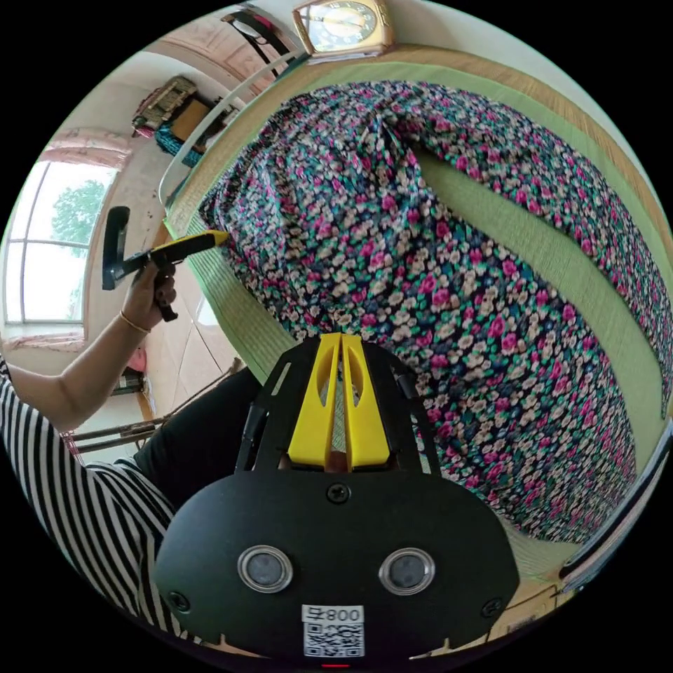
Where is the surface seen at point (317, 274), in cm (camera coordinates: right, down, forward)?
(-2.0, -6.4, 17.8)

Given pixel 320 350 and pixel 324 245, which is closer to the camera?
pixel 320 350

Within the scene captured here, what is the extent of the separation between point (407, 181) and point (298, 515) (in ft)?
0.74

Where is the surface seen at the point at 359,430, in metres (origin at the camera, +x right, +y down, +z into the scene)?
(0.008, 0.032, 0.067)

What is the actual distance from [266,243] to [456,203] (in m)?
0.19

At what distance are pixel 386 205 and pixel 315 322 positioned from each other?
126 millimetres

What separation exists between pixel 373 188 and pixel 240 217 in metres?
0.18

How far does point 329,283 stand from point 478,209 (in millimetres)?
150

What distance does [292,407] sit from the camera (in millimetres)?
73

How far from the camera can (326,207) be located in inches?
6.72

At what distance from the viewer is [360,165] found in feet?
0.47

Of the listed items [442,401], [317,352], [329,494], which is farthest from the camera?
[442,401]

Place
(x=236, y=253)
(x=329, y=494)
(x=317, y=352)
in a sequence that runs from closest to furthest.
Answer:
(x=329, y=494) < (x=317, y=352) < (x=236, y=253)

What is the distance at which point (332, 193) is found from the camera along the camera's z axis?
16.5 centimetres

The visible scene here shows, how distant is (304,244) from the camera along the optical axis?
18.3cm

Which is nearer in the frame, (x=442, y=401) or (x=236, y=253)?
(x=442, y=401)

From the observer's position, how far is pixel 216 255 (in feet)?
0.77

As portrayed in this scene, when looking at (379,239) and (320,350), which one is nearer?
(320,350)

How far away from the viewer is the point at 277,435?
0.06 metres

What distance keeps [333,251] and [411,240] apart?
2.82 inches

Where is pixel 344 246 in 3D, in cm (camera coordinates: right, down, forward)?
(0.6, -8.9, 16.9)

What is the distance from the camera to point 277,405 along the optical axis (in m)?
0.07

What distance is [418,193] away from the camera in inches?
5.26
